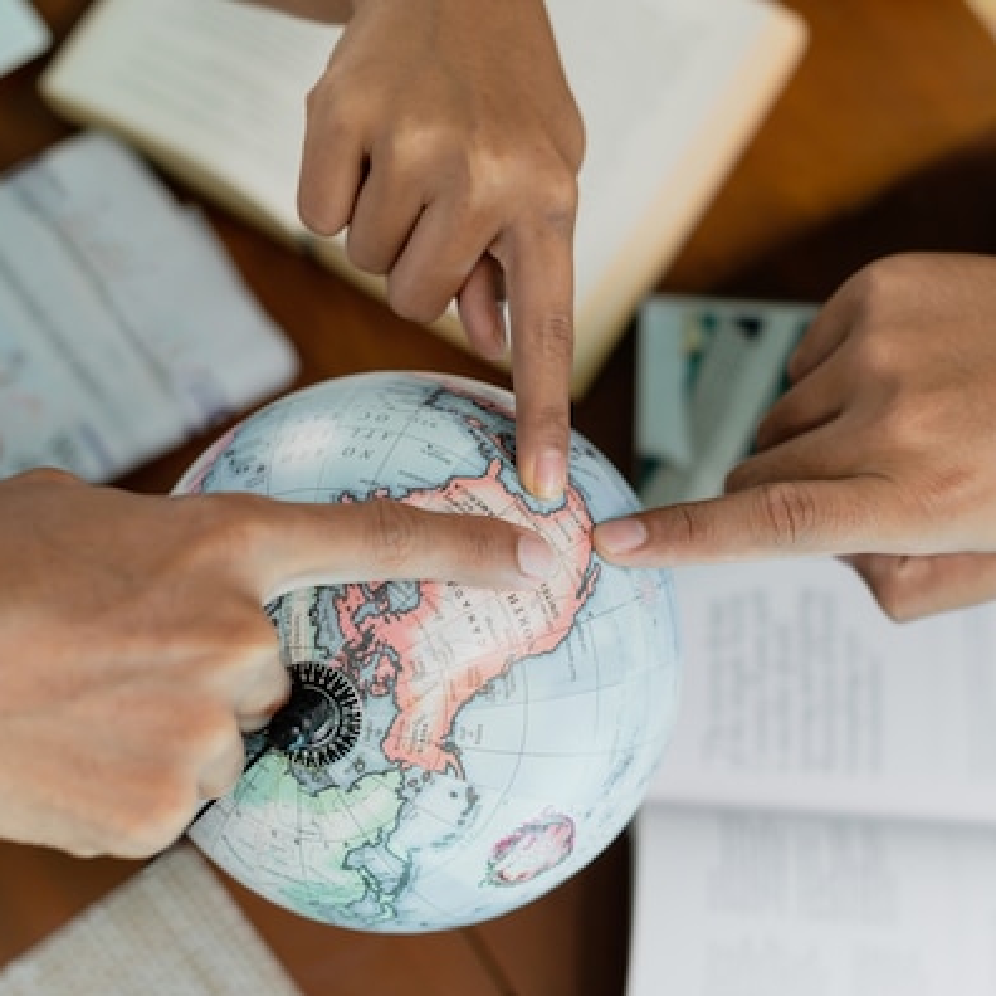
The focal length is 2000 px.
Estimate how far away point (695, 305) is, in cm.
71.6
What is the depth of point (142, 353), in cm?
69.9
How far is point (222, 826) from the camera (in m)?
0.519
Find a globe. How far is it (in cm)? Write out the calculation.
Pixel: (438, 675)
Endpoints: (433, 378), (443, 926)
Apparent span = √((443 − 433)² + (926 − 378)²) = 548 px
Real span ≈ 14.0 cm
Depth = focal length × real span ÷ apparent span = 2000 × 14.0 ÷ 548 = 51.1 cm
